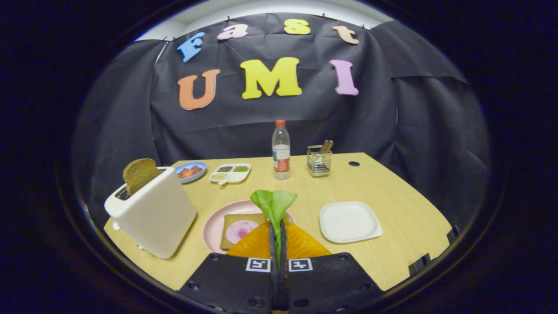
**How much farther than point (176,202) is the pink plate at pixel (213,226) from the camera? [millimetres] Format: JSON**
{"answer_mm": 36}

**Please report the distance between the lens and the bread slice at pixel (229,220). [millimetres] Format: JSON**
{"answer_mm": 282}

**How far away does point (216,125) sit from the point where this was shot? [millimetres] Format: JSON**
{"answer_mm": 770}

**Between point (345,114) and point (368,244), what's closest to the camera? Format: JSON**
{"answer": "point (368,244)"}

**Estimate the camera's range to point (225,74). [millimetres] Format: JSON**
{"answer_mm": 661}

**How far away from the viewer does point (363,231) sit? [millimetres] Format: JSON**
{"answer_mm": 242}

